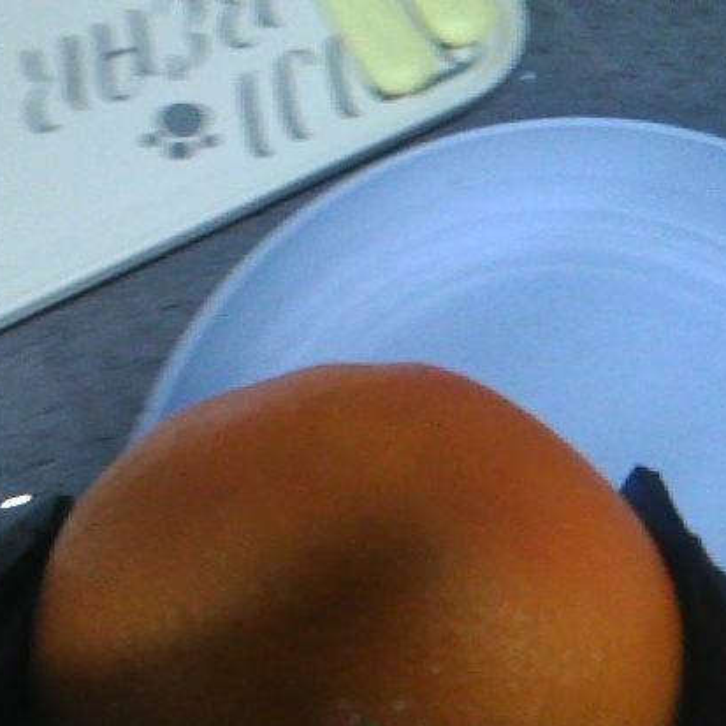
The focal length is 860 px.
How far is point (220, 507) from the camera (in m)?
0.083
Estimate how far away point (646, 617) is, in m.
0.085
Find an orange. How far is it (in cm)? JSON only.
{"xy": [347, 607], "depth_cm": 7.6}
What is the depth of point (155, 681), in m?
0.077
